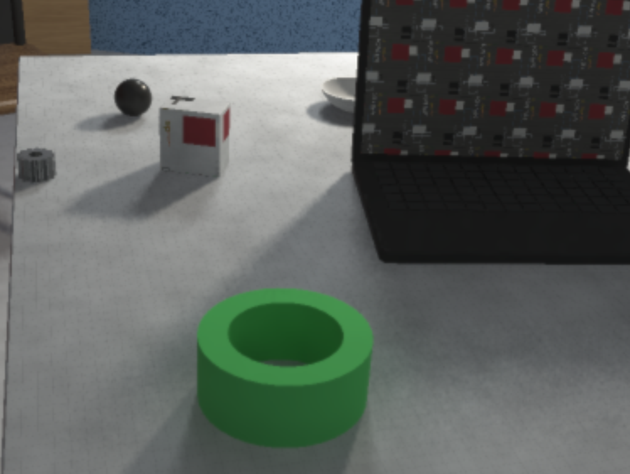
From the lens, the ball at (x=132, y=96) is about 1045 millimetres away.
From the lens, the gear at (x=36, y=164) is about 891 millimetres away.
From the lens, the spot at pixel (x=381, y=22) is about 912 millimetres away.
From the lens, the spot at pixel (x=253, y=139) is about 1033 millimetres away.
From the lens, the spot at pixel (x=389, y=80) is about 935 millimetres away.
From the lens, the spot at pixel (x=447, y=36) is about 923 millimetres away.
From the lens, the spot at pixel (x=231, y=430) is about 579 millimetres away.
